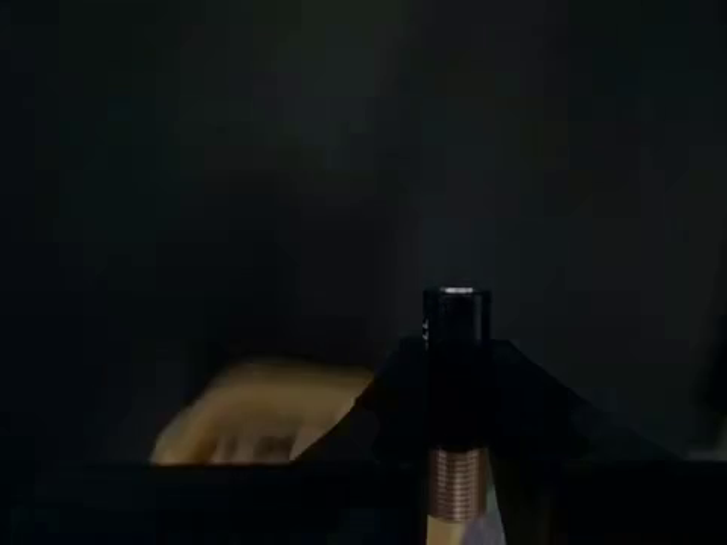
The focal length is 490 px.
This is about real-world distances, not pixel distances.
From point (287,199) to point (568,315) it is 156 millimetres.
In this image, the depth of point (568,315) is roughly 251 millimetres.
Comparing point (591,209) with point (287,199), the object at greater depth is point (591,209).
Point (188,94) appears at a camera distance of 200 millimetres.
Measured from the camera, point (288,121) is 209 millimetres away.
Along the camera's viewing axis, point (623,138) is 246 millimetres out.
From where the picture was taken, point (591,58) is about 237 millimetres away.
